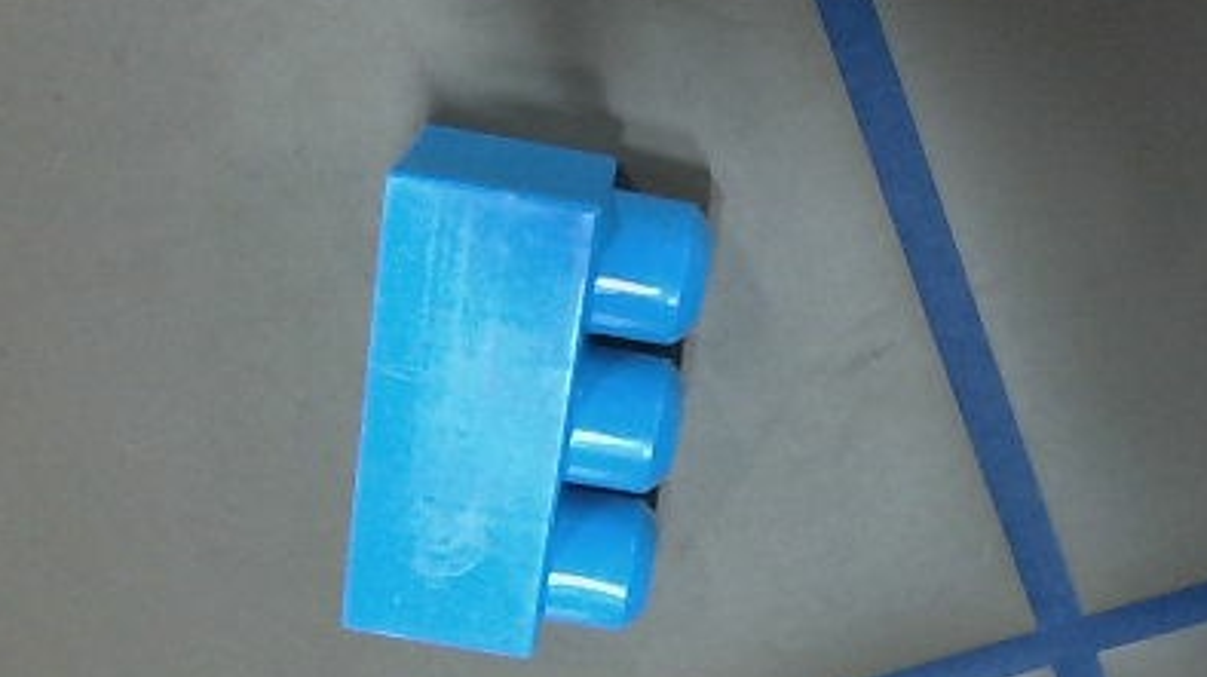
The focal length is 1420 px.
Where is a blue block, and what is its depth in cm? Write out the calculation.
Position in the image: (516, 445)
Endpoints: (476, 646), (561, 148)
Apparent span = √((561 − 476)² + (646 − 148)²) = 505 px
Physical span ≈ 8.7 cm
Distance = focal length × physical span ÷ apparent span = 1420 × 8.7 ÷ 505 = 24.5 cm
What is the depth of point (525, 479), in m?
0.232
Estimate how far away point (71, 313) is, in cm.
26.1
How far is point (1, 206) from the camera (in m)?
0.253
